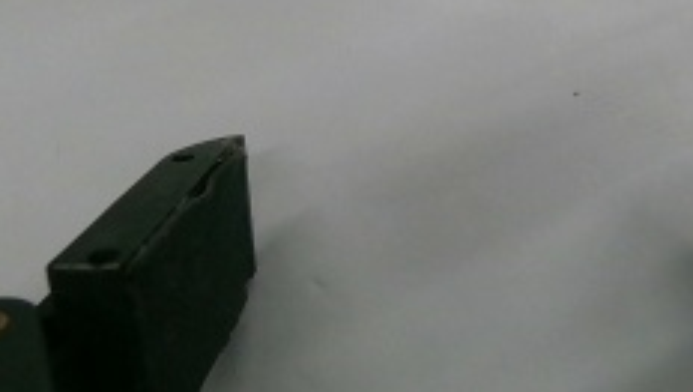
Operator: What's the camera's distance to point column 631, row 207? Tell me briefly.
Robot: 0.104 meters, roughly.
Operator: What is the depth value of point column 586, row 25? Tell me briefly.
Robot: It's roughly 0.120 meters from the lens.
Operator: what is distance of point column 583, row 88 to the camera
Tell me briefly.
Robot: I'd estimate 0.114 meters.
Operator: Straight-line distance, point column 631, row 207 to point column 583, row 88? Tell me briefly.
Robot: My estimate is 0.025 meters.
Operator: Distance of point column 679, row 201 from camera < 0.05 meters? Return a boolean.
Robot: false
